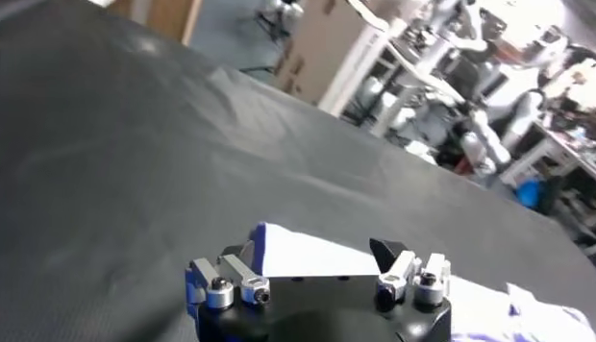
(1) farther from camera: the point at (149, 334) than the point at (435, 82)? Yes or no?
Solution: no
(2) Please tell me the depth of the point at (186, 251) as seen from the camera. [cm] A rough figure will do. Reply in plain English.
Solution: Looks like 26 centimeters.
(3) hey which is further back, the point at (579, 134) or the point at (583, 295)
Reply in plain English.
Solution: The point at (579, 134) is more distant.
(4) What is the depth value of the point at (173, 135)? [cm] A rough figure will do. Reply in plain English.
Solution: Looks like 35 centimeters.
(5) What's the distance from my viewpoint to the point at (536, 253)? [cm] A rough figure will do. Reply in plain English.
Solution: The depth is 63 centimeters.
